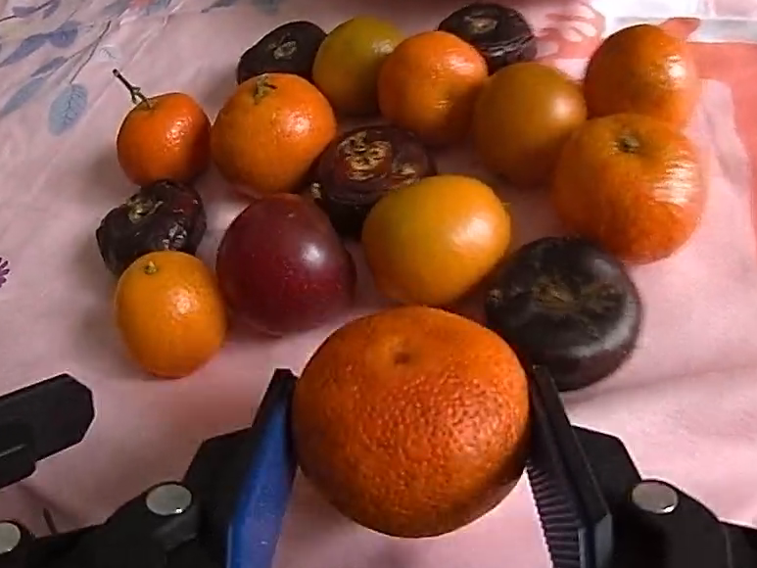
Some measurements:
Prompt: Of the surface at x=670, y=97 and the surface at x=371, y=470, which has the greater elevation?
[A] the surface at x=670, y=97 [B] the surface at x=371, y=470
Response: [B]

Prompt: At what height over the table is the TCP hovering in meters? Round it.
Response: 0.02 m

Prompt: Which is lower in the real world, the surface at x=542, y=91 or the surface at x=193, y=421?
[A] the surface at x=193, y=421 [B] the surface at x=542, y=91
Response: [A]

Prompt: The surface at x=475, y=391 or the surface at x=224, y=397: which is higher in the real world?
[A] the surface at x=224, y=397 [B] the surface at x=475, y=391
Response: [B]

